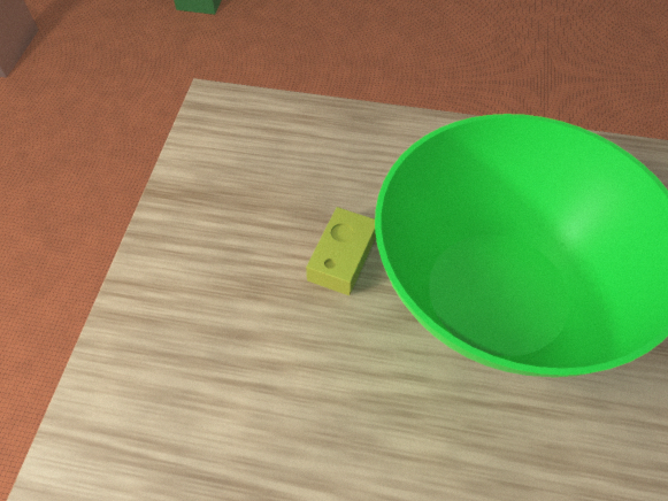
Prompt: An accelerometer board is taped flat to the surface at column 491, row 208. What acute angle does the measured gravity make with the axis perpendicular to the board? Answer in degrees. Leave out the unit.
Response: 58

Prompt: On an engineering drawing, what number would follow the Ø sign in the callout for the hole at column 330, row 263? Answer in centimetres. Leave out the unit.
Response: 1.0

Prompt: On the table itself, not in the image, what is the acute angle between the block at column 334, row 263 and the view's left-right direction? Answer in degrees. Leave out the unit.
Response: 68

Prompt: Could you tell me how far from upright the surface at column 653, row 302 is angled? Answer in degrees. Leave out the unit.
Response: 23

